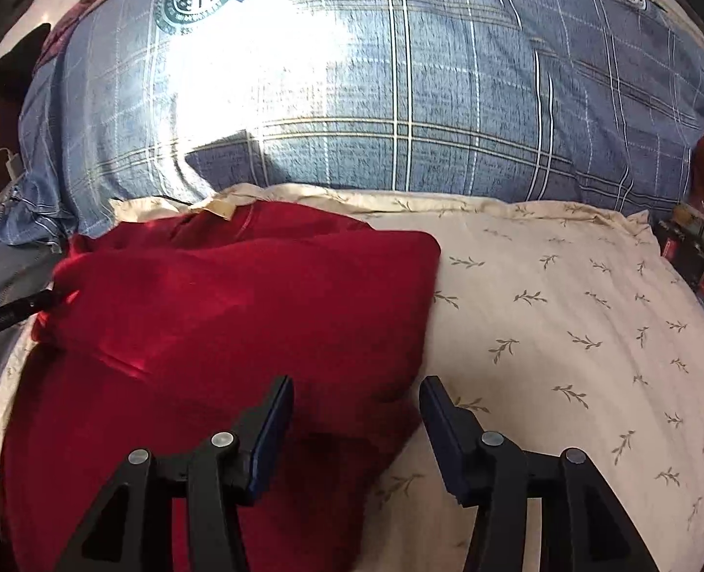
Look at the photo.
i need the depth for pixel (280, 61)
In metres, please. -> 0.251 metres
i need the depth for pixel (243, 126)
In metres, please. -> 0.287 metres
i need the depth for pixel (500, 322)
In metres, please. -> 0.175 metres
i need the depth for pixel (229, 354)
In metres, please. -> 0.157 metres
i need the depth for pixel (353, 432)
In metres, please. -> 0.123 metres
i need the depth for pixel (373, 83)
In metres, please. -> 0.255 metres
